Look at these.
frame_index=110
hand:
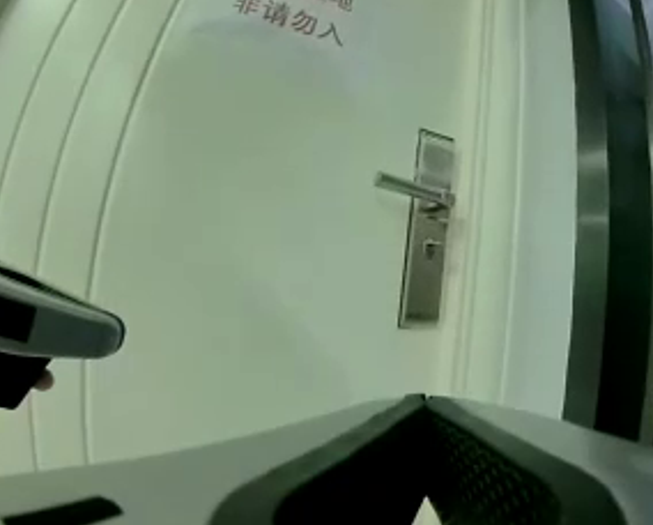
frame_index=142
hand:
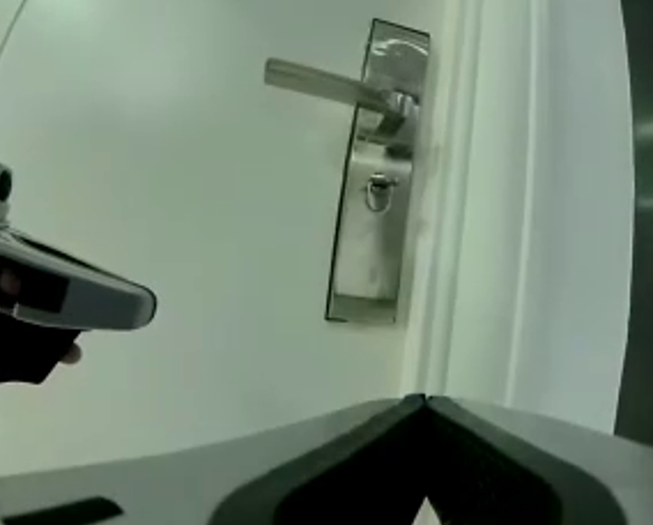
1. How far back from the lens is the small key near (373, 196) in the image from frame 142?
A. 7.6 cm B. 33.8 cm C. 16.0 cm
B
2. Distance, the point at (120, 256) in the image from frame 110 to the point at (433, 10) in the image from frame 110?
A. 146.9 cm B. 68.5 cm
B
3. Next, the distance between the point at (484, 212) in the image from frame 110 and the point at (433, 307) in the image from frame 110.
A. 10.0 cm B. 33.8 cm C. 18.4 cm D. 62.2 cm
C
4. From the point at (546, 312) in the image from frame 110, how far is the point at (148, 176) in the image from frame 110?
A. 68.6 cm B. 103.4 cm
A
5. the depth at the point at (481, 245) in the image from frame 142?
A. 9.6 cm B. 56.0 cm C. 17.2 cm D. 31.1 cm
D
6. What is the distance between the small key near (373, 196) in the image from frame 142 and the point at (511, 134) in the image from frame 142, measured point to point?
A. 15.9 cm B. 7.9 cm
A
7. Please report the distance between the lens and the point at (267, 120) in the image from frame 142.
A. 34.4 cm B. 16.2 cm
A
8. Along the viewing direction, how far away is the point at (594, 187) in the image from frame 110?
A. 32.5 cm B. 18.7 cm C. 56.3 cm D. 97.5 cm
C
